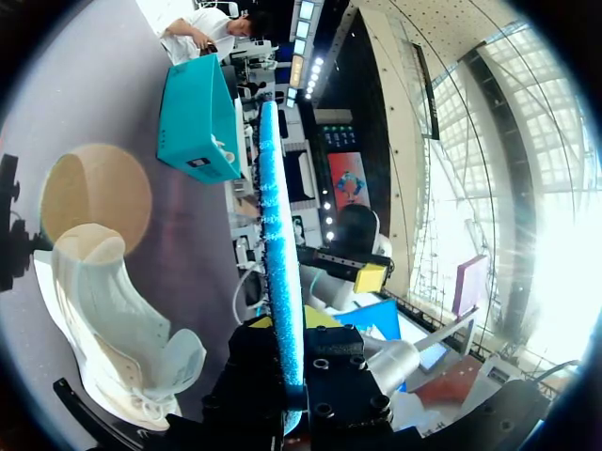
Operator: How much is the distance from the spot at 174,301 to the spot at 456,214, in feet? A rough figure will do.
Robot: 19
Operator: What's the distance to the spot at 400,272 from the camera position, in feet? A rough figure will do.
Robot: 20
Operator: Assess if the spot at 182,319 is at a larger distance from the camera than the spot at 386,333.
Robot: no
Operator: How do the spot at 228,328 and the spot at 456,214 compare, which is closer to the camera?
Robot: spot at 228,328
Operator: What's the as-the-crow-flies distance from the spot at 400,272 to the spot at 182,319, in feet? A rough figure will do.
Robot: 22
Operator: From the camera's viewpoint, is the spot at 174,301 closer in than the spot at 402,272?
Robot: yes
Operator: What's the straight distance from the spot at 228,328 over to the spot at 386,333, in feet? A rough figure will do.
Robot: 4
